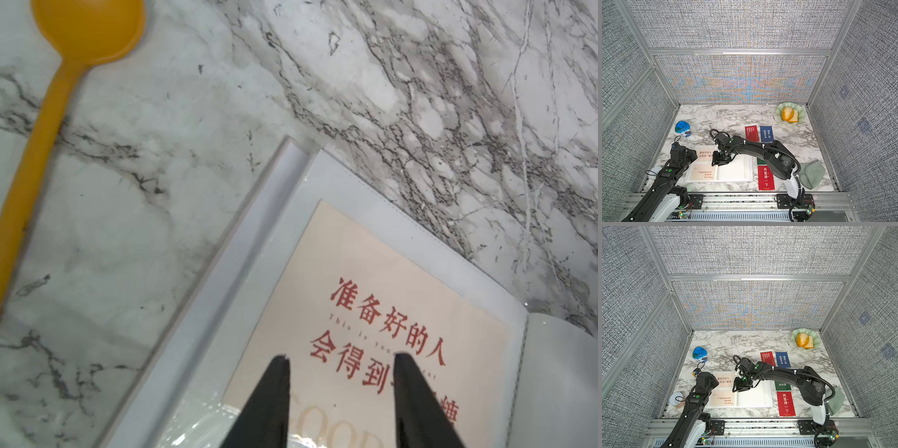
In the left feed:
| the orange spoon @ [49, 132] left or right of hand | left |
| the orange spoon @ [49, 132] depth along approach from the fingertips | 2.3 inches |
